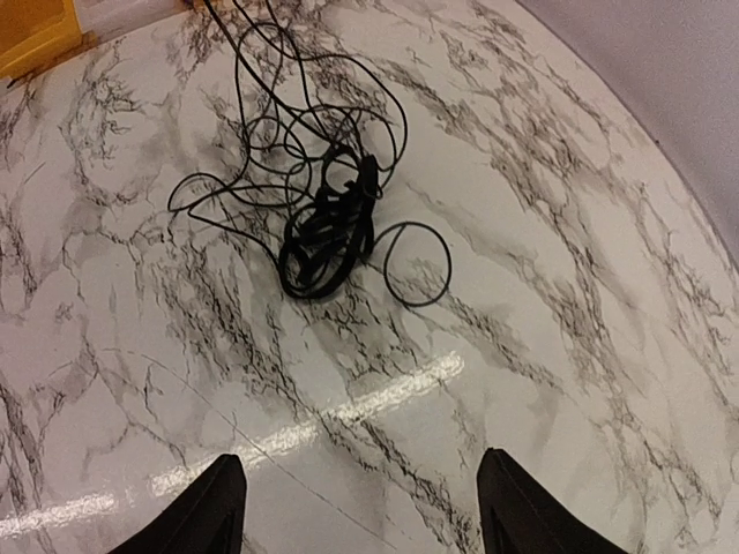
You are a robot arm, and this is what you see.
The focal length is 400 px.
Seen from the camera, the surface at (336, 31) lies at a depth of 34.7 cm.
Between the surface at (584, 103) and the surface at (255, 225), the one that lies farther from the camera is the surface at (584, 103).
Measured from the camera, the surface at (502, 427) is 21.6 cm away.
The distance between the lens and the surface at (669, 457) is 20.9 cm.
From the camera, the surface at (228, 274) is more distant than the surface at (419, 502) by 4.4 cm.
